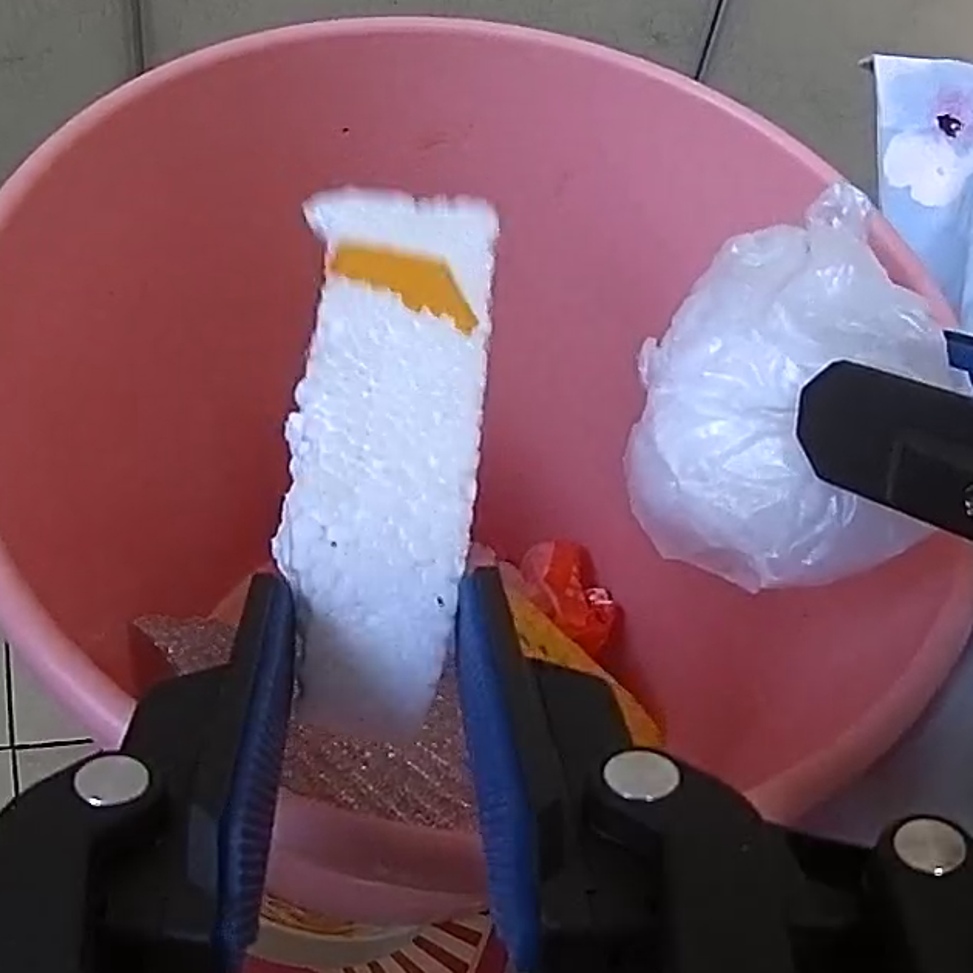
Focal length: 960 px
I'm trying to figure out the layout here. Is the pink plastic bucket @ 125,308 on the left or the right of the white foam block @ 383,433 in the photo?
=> left
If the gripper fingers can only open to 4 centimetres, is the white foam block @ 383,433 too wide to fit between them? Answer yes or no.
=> no
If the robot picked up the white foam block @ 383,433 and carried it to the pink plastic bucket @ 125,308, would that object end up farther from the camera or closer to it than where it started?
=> farther
